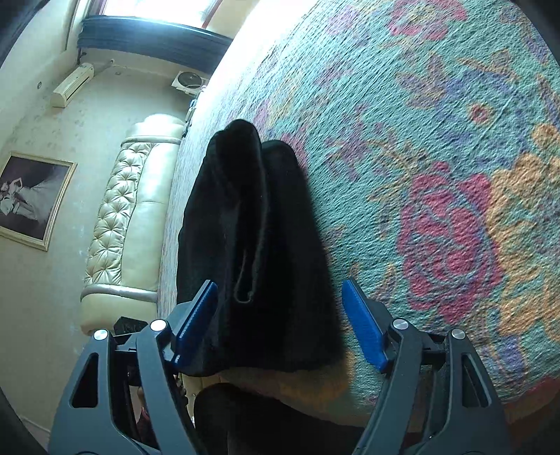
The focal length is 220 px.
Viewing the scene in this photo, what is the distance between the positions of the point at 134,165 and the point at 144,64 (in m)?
2.060

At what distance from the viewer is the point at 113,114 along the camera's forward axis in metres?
1.715

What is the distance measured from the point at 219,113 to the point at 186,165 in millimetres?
440

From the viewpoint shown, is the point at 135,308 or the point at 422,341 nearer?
the point at 422,341

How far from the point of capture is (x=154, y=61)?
2071 millimetres

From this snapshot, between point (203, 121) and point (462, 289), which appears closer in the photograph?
point (462, 289)

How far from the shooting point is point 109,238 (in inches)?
46.52

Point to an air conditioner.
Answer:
(71, 83)

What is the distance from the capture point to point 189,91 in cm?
226.3

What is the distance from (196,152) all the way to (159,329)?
727mm

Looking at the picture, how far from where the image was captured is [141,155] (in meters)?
1.543

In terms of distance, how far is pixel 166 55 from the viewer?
6.694ft

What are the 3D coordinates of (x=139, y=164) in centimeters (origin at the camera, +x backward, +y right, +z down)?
(-151.0, -119.5, -49.5)

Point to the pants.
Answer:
(259, 245)

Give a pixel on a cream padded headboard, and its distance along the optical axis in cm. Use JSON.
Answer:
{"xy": [122, 214], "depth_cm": 129.4}

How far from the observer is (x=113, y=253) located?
1.146 m

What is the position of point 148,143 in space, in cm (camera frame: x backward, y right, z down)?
(-159.7, -118.8, -71.4)

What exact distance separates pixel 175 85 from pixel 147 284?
8.023 feet

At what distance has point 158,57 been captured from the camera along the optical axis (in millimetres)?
2025

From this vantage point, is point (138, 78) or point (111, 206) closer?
point (111, 206)
